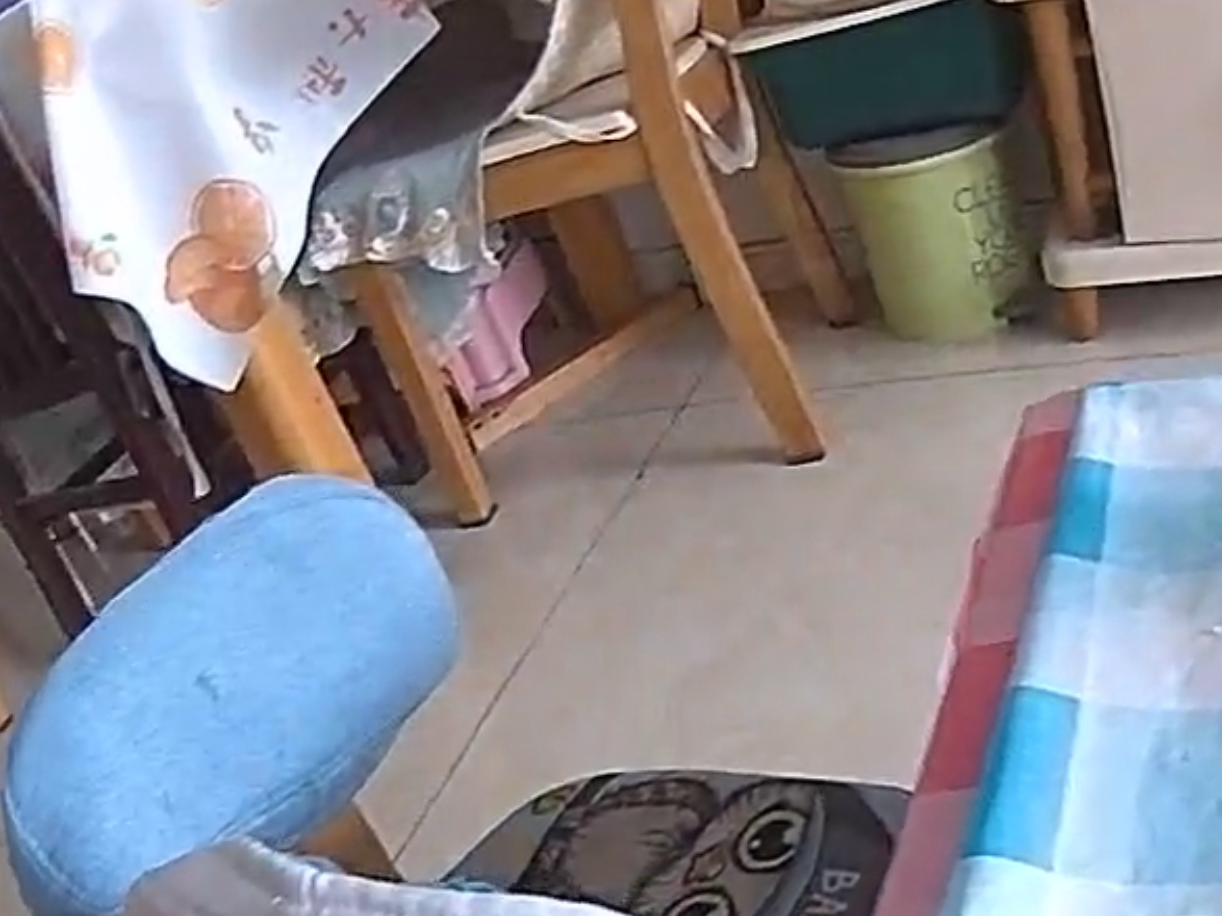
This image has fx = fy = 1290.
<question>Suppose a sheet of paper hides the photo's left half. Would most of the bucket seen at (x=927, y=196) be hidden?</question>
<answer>no</answer>
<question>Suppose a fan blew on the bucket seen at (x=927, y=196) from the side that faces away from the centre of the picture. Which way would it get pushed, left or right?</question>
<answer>left</answer>
